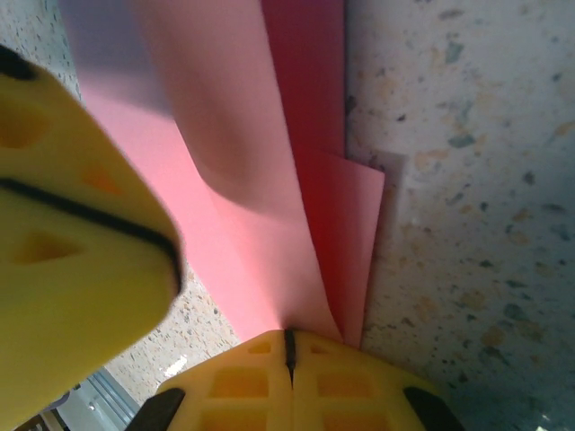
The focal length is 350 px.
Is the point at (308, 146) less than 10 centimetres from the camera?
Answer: yes
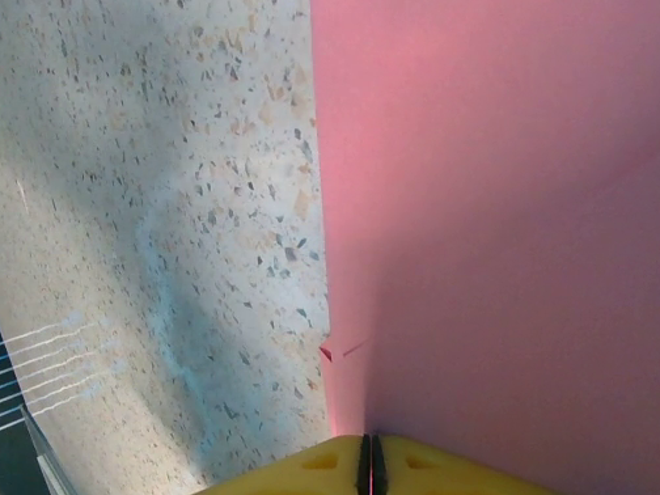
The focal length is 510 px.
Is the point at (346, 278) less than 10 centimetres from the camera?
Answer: yes
